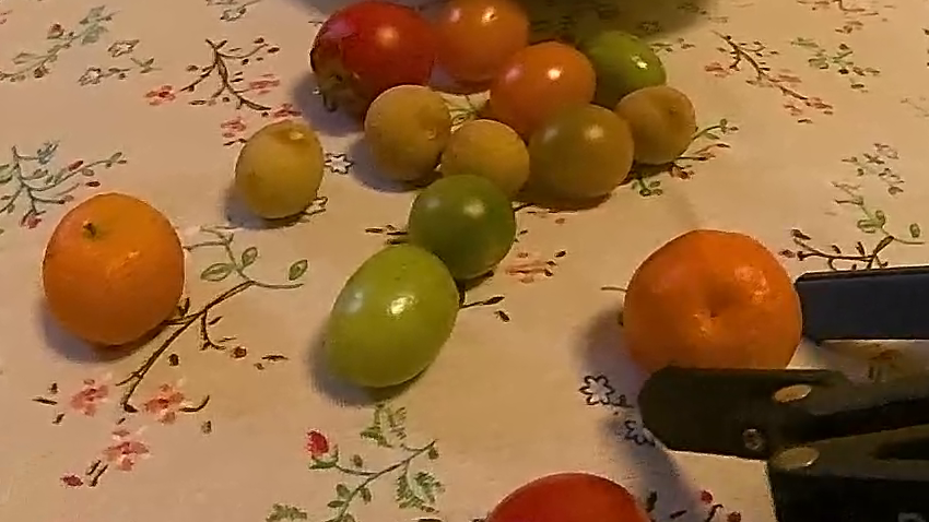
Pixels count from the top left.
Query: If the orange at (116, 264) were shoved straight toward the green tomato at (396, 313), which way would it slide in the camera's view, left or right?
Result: Right.
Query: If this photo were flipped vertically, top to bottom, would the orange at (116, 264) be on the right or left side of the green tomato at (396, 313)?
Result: Left.
